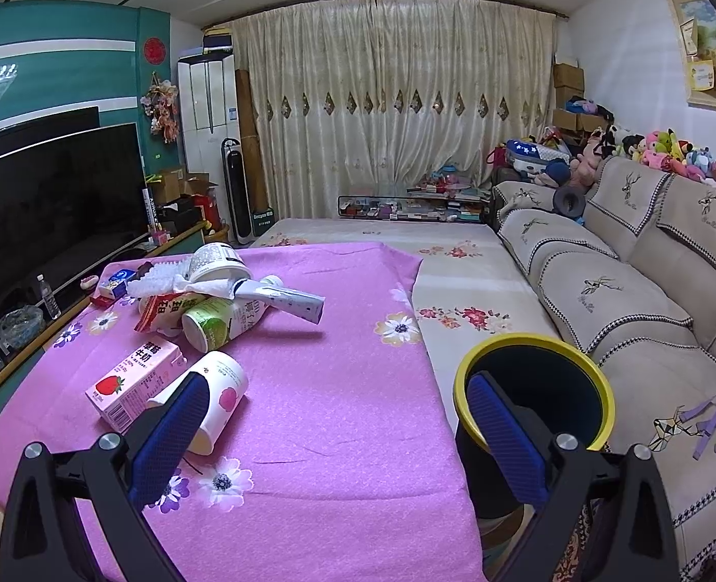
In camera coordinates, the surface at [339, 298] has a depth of 46.1 centimetres.
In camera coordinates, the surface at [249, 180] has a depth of 266.2 centimetres.
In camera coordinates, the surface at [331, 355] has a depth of 35.6 centimetres.
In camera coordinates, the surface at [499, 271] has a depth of 167.7 centimetres.
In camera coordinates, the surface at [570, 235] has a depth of 137.9 centimetres.
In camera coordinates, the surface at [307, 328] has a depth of 40.0 centimetres.
